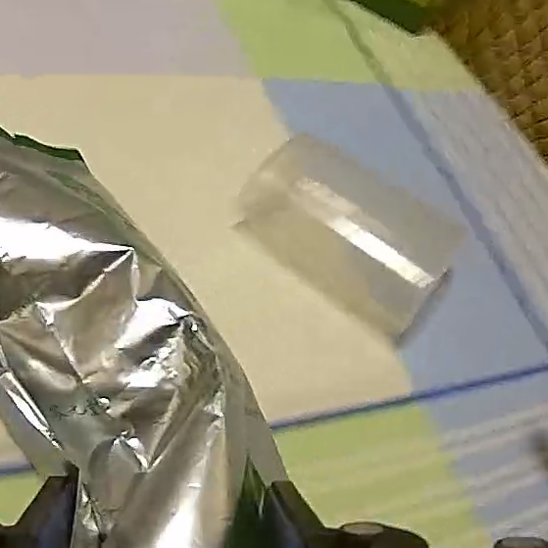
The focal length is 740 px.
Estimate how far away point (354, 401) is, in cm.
22.9
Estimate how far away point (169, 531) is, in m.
0.129
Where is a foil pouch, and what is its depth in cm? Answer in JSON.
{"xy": [103, 368], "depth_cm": 14.7}
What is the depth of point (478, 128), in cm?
35.5
